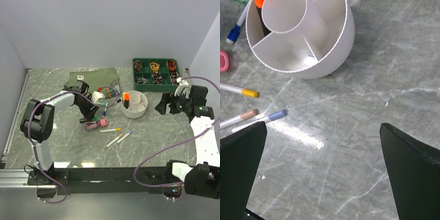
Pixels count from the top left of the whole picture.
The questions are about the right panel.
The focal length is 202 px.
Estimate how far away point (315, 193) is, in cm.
34.8
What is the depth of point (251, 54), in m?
0.396
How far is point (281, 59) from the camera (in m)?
0.368
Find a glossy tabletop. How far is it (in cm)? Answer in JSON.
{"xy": [427, 82], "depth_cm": 30.4}
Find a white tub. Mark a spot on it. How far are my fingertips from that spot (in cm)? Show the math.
Where the fingertips would meet: at (321, 127), depth ≈ 14.9 cm
White tub: at (335, 57), depth ≈ 27.1 cm
Forward = object depth - fingertip depth = 27.1 - 14.9 = 12.2 cm
Right of the fingertips ≈ 1.4 cm
Down from the fingertips ≈ -7.9 cm
Distance = √(forward² + right² + down²) = √(12.2² + 1.4² + (-7.9)²) = 14.6 cm
